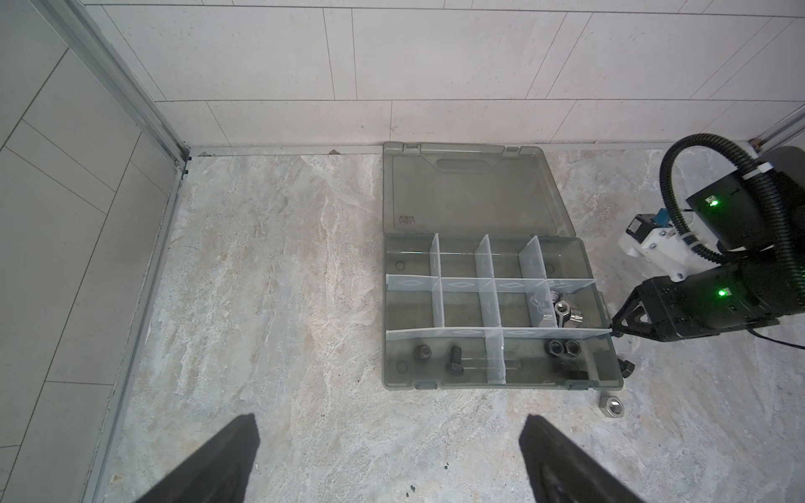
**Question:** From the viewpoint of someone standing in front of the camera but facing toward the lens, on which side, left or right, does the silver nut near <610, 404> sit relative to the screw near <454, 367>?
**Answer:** left

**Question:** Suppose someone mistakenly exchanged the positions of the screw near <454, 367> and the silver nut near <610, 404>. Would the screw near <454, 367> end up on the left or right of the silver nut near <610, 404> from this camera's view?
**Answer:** right

